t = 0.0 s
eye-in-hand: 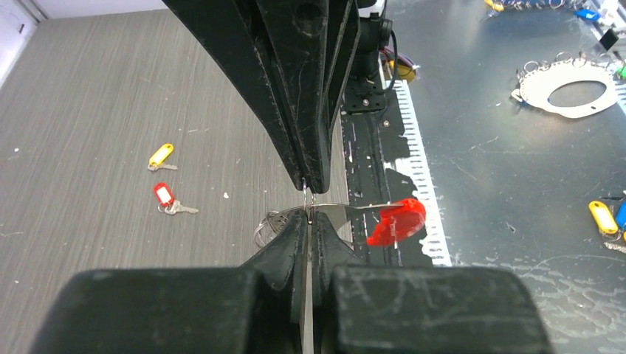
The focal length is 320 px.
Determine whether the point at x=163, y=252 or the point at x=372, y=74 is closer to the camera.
point at x=163, y=252
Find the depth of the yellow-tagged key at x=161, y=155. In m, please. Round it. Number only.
0.55
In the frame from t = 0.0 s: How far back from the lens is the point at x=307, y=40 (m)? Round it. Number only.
0.09
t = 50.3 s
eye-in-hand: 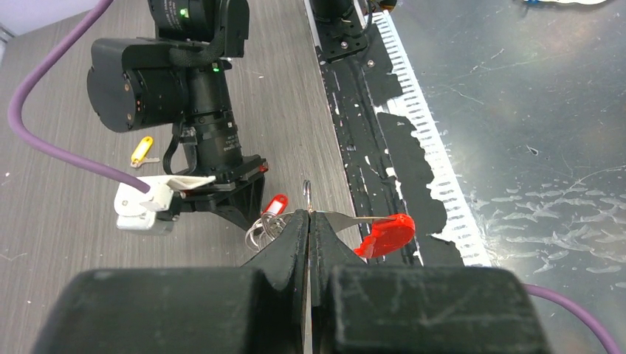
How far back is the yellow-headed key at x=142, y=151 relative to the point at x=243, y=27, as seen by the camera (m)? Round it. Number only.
0.23
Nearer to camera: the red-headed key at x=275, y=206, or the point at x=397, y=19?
red-headed key at x=275, y=206
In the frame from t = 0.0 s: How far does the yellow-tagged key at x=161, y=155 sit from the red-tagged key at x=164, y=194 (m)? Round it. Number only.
0.08
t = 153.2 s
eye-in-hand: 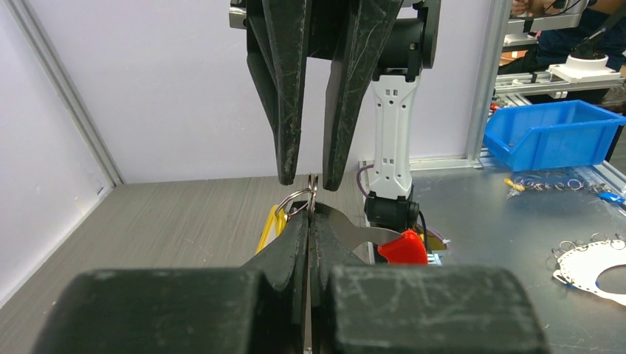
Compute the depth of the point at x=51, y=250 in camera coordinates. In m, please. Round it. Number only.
0.72
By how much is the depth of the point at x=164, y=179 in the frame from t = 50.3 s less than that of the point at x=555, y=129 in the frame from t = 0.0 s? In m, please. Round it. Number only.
0.26
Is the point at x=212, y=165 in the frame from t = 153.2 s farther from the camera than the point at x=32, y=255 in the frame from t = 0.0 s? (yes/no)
Yes
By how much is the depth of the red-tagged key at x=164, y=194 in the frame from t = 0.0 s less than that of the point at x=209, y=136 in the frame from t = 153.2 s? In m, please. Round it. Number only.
0.35
